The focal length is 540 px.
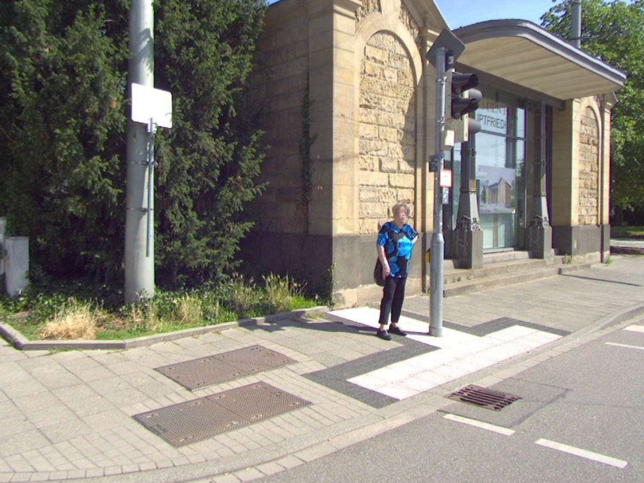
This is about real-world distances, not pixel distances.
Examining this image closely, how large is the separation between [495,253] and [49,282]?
8.93 m

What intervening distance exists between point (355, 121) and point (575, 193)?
859 centimetres

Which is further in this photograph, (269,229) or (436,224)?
(436,224)

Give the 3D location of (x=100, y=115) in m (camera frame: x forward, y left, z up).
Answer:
(5.97, 2.55, 1.40)

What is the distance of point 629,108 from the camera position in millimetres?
18359

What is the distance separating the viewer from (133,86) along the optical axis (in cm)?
645

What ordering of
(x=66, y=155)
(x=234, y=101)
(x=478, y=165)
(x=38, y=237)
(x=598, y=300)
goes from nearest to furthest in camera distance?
1. (x=66, y=155)
2. (x=38, y=237)
3. (x=234, y=101)
4. (x=598, y=300)
5. (x=478, y=165)

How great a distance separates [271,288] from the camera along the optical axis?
7.63 meters

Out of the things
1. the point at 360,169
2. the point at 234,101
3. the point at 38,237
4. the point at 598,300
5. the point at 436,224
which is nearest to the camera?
the point at 38,237

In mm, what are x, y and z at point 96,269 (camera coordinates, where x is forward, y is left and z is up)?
(6006, 2590, -309)

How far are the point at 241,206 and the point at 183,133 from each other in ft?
5.24

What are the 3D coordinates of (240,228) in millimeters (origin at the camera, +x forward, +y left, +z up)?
(8328, 1267, 188)

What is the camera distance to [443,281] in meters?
9.64

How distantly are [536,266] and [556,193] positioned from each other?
2.77 meters

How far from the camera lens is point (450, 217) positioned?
1049 cm

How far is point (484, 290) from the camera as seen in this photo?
9758mm

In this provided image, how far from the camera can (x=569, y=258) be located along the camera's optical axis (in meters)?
14.0

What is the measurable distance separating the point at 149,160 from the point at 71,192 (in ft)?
4.24

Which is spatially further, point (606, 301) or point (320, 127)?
point (606, 301)

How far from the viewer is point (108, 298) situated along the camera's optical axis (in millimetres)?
6121

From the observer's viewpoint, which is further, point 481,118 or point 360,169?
point 481,118

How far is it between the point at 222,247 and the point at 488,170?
6514 mm

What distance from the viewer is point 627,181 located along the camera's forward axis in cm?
2086
